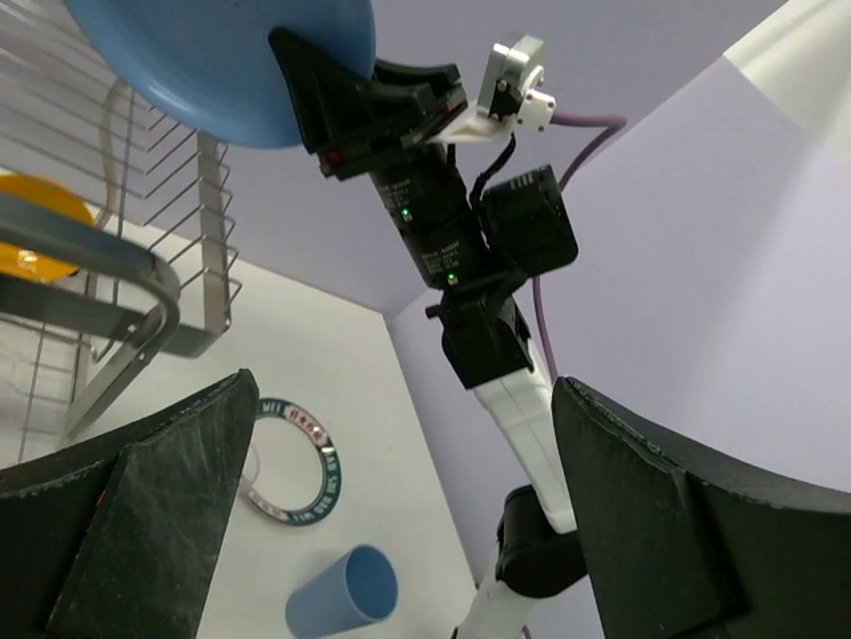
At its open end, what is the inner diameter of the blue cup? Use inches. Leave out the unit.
3.1
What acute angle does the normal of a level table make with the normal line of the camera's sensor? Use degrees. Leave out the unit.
66
